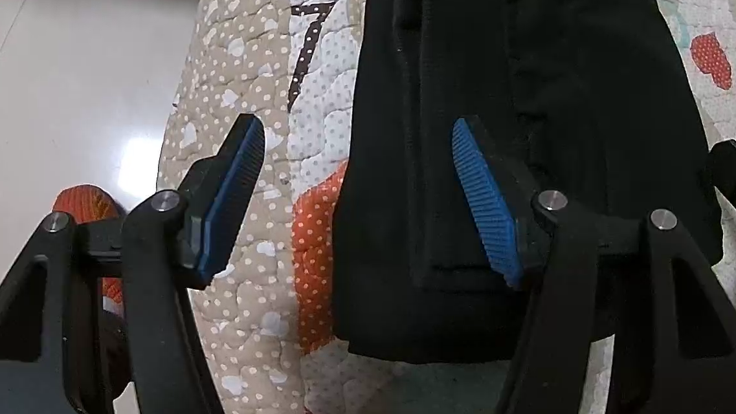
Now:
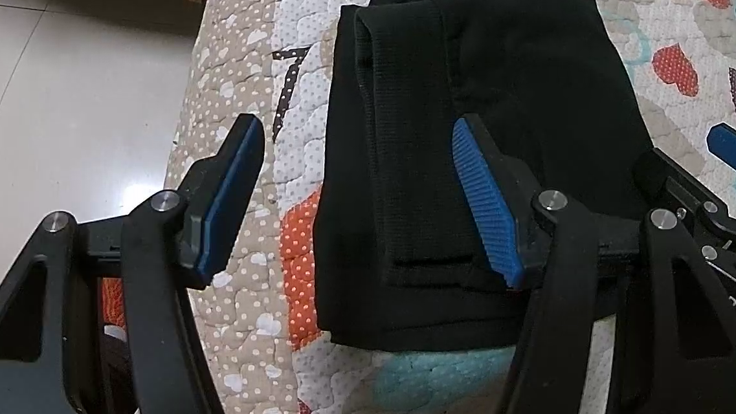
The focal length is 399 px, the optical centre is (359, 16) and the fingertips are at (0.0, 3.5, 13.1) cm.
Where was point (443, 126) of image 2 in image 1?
[495, 104]
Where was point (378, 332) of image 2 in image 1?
[404, 343]
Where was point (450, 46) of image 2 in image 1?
[508, 11]
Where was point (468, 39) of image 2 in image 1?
[527, 4]
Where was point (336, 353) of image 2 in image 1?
[351, 360]
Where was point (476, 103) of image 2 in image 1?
[534, 79]
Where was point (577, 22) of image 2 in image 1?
out of view
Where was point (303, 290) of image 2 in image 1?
[317, 288]
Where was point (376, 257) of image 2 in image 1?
[407, 255]
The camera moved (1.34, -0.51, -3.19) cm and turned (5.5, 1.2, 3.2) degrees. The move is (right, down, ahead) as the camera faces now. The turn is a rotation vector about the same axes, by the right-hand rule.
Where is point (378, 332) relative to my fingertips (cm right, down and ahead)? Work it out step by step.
In image 1: (404, 343)
Lens distortion: large, but it mostly cancels out here
Without the rotation = (404, 343) rotated by (-5.5, -1.2, -3.2) degrees = (420, 408)
Disparity in y = 408 - 332 = 76 px
Pixels from centre = 408 - 16 = 392 px
Depth = (focal length × move down - pixels from centre × move ahead) / disparity = (399 × (-0.51) - 392 × (-3.19)) / 76 = (-203.49 - (-1250.48)) / 76 = 1046.99 / 76 = 13.8 cm
Right of the camera ≈ 0.8 cm
Down from the camera ≈ 14.3 cm
From the fingertips = (right, down, depth) - fingertips = (0.8, 14.3, 13.8) - (0.0, 3.5, 13.1) = (0.8, 10.8, 0.7) cm
Is that point where the fingertips would close? no
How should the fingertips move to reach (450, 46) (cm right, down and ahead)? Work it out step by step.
In image 1: (508, 11)
Lens distortion: too large to triangulate
Depth ≈ 18.1 cm
Right of the camera = (x - centre x) × depth / focal length = (450 - 359) × 18.1 / 399 = 4.1 cm
Down from the camera = (y - centre y) × depth / focal length = (46 - 16) × 18.1 / 399 = 1.4 cm
From the fingertips = (right, down, depth) - fingertips = (4.1, 1.4, 18.1) - (0.0, 3.5, 13.1) = (4.1, -2.1, 5.0) cm
Is that point where the fingertips would close? no
